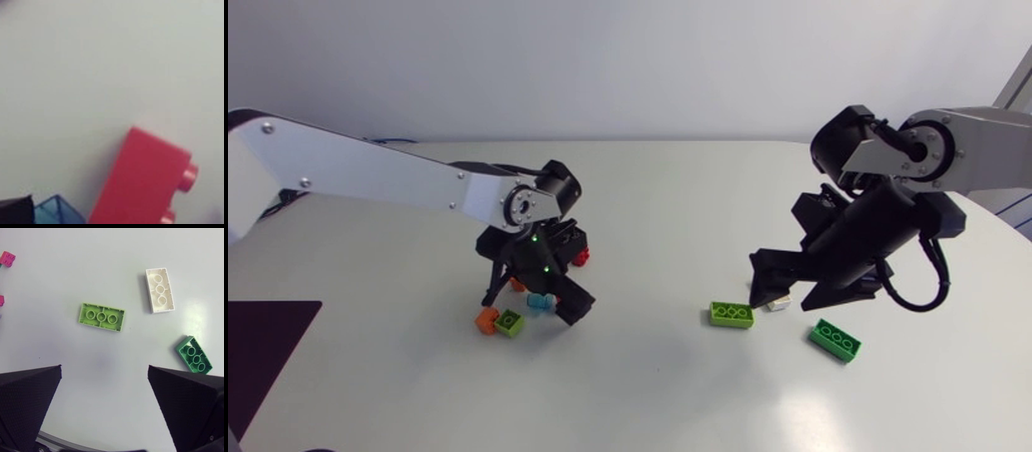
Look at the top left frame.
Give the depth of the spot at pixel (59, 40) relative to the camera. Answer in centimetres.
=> 13.1 cm.
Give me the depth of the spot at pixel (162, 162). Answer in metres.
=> 0.095 m.
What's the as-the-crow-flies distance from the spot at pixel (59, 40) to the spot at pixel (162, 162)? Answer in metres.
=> 0.065 m.
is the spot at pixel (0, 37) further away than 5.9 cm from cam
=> Yes.
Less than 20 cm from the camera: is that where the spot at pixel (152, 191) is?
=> Yes.
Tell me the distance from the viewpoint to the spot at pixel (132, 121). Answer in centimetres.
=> 12.7 cm.
